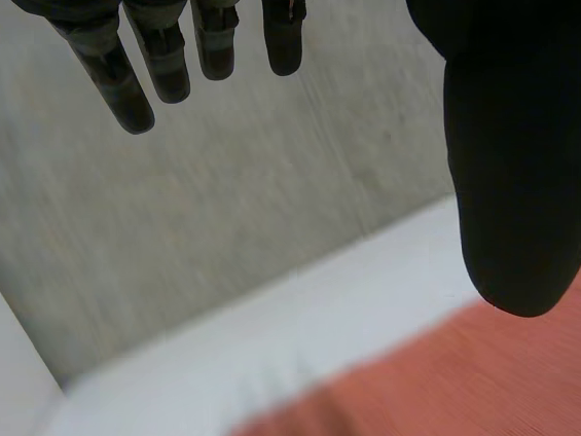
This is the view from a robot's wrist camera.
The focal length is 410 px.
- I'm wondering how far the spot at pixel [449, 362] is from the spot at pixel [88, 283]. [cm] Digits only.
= 54.5
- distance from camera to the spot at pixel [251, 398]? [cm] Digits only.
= 39.9
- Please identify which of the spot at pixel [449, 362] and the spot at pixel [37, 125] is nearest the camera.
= spot at pixel [449, 362]
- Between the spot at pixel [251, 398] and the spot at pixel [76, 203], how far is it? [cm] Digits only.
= 41.8
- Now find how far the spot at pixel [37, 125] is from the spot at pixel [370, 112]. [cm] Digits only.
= 52.4
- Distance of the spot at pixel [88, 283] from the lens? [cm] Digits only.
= 63.7
